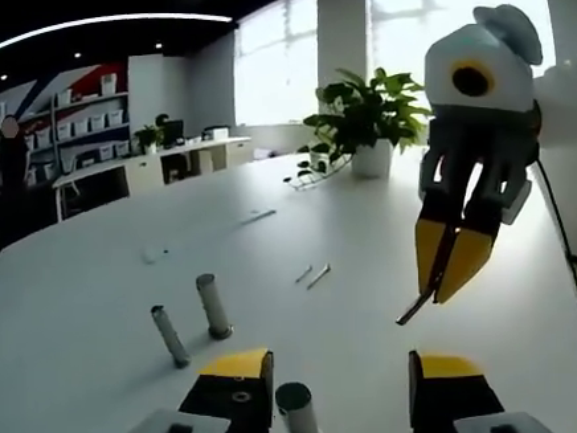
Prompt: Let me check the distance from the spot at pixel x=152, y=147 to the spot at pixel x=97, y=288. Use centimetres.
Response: As the crow flies, the spot at pixel x=152, y=147 to the spot at pixel x=97, y=288 is 317.7 centimetres.

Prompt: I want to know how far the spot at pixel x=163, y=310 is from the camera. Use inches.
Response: Looking through the camera, the spot at pixel x=163, y=310 is about 8.1 inches away.

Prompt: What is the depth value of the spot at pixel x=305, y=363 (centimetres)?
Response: Relative to the camera, the spot at pixel x=305, y=363 sits at a depth of 21.9 centimetres.

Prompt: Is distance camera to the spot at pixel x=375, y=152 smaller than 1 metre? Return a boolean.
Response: True

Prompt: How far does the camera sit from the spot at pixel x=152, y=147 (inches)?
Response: The spot at pixel x=152, y=147 sits 120.4 inches from the camera.

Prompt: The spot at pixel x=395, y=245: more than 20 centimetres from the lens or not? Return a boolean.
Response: True

